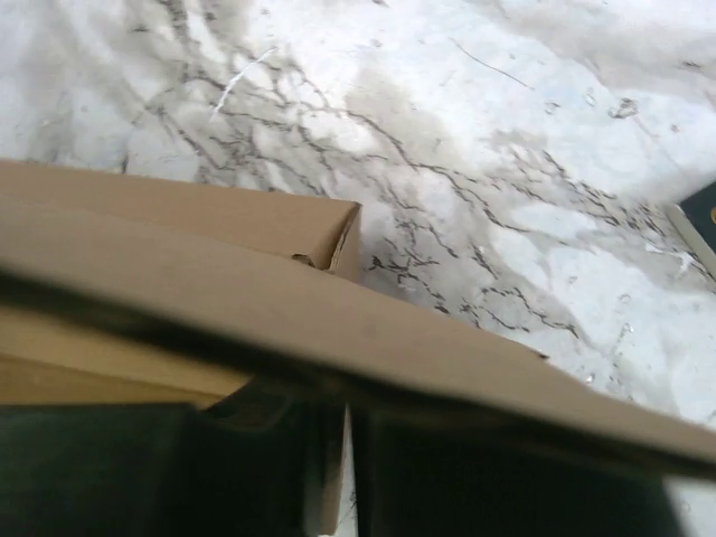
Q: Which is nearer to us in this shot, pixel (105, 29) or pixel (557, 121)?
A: pixel (557, 121)
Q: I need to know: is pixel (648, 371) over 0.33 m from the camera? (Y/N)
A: N.
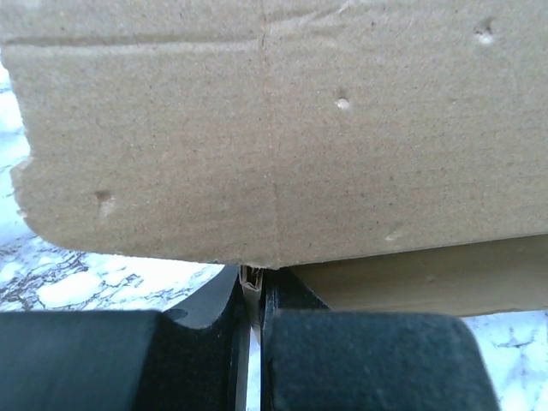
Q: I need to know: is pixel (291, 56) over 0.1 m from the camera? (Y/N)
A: N.
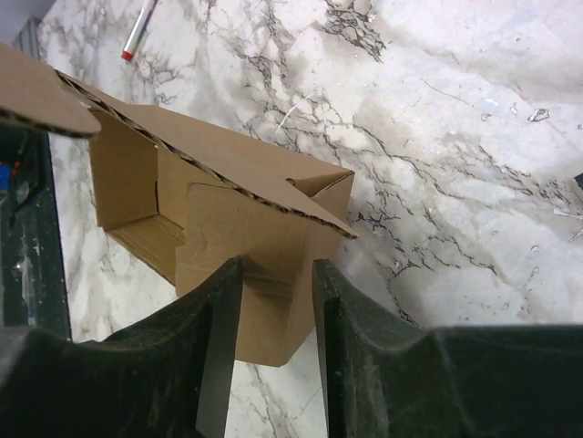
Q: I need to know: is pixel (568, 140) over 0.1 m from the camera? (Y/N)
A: Y.
